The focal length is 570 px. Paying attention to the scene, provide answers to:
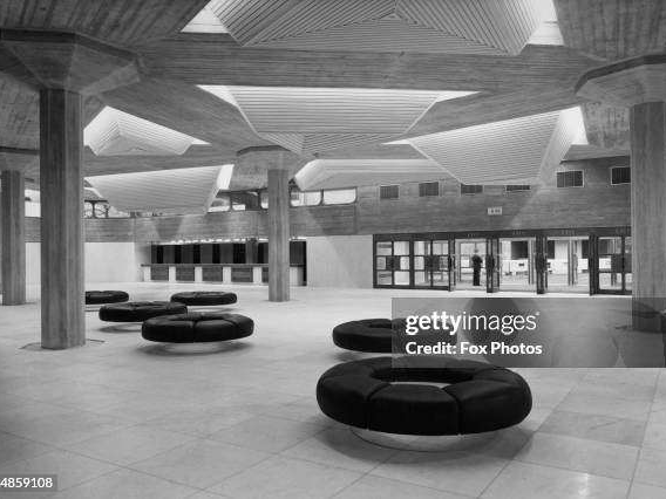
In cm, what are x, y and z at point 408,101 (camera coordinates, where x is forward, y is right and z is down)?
(1376, 181, -355)

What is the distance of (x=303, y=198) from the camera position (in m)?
29.1

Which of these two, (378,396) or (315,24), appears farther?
(315,24)

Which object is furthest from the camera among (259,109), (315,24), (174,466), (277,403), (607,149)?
(607,149)

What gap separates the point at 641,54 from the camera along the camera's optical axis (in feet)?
34.3

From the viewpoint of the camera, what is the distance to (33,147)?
1867cm

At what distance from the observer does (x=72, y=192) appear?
1016 cm

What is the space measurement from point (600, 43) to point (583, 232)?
43.0 ft

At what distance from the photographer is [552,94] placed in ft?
44.1

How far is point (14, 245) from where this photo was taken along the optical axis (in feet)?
63.7

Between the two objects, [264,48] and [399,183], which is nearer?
[264,48]

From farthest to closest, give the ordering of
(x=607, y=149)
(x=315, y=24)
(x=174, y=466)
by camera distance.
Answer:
1. (x=607, y=149)
2. (x=315, y=24)
3. (x=174, y=466)

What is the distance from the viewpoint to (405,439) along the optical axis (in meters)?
5.08

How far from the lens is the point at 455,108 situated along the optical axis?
1450 cm

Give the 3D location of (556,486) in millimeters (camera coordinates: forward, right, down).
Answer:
(3985, 1543, 1641)

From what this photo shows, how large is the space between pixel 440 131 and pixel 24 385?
43.0 ft

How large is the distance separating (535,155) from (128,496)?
16.2 metres

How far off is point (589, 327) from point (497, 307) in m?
3.53

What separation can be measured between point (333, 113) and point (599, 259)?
514 inches

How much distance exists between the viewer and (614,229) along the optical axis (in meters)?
21.3

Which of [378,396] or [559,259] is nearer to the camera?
[378,396]

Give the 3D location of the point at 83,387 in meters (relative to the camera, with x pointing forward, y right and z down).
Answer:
(7.22, -3.15, 1.74)

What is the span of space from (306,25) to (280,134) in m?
6.61
